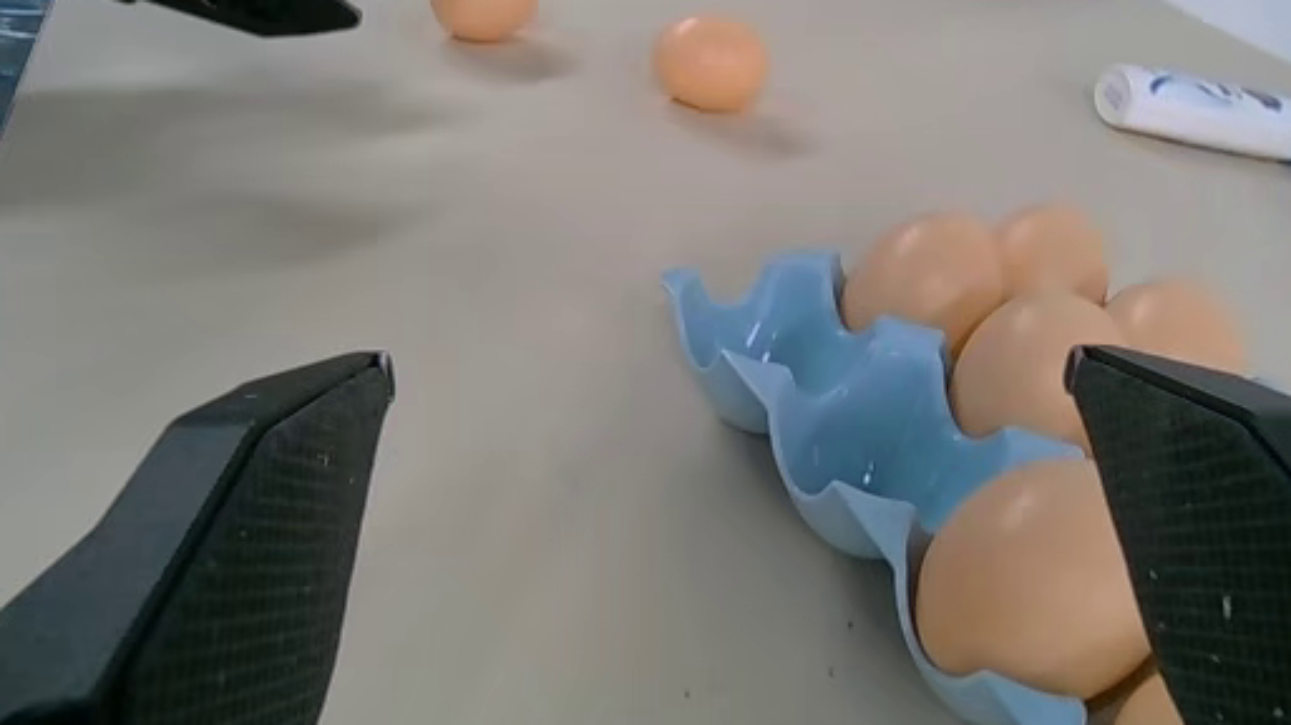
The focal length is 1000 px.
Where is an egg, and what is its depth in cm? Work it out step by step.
Pixel: (1028, 600)
Edges: (988, 483), (1048, 691)
Apparent span = sqrt((1048 - 988)^2 + (691 - 483)^2) = 216 px
Actual span: about 3.9 cm
Depth = focal length * actual span / apparent span = 1000 * 3.9 / 216 = 18.1 cm
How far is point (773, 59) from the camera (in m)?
0.518
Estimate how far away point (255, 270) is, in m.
0.277
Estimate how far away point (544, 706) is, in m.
0.184
